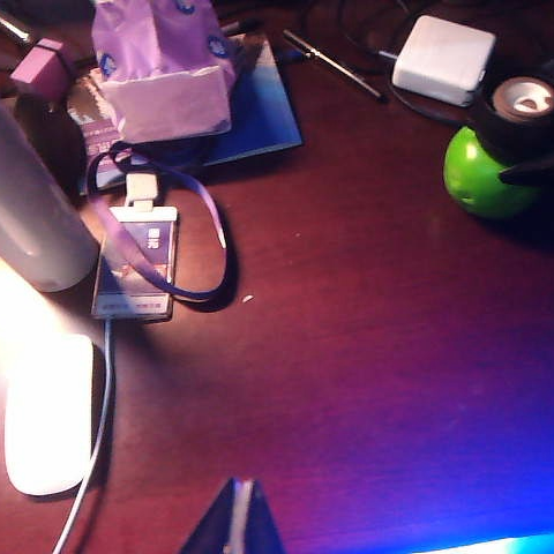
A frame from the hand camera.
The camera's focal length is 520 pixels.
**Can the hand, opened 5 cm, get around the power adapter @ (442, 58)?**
no

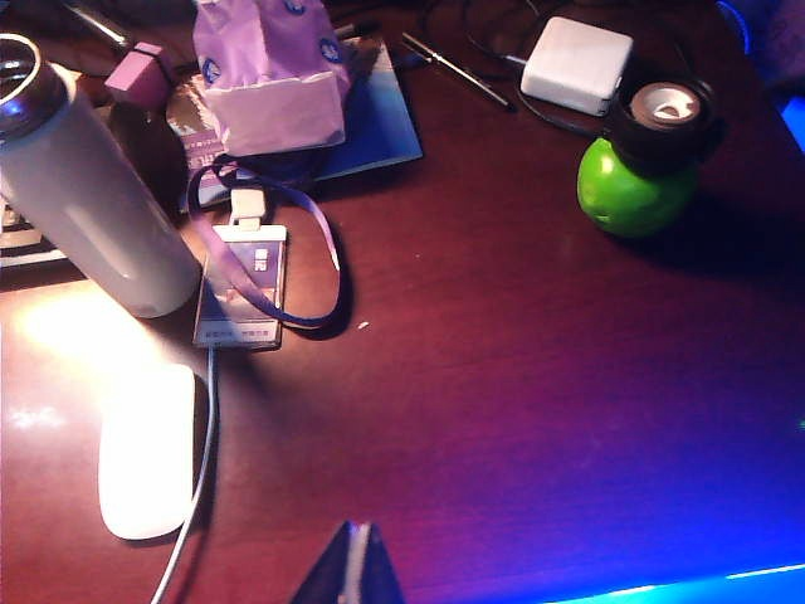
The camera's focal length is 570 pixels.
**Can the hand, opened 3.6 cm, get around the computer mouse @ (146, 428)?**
no

